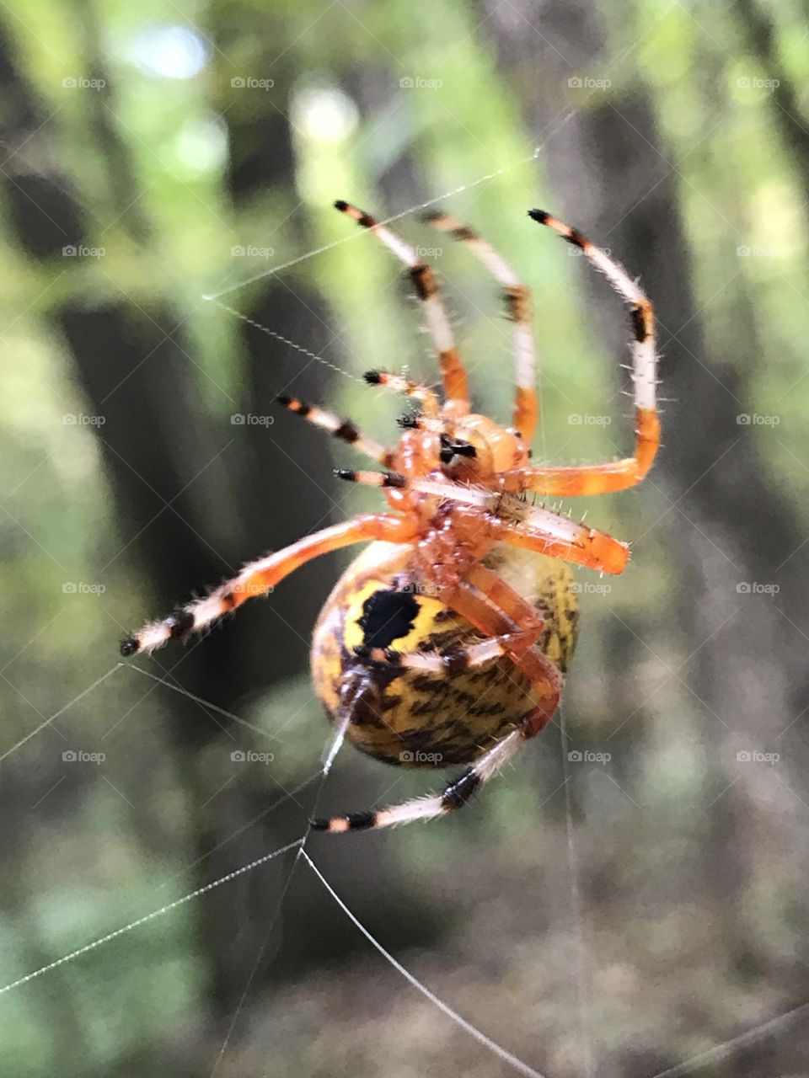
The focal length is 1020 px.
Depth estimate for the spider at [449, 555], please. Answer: 5.0 cm.
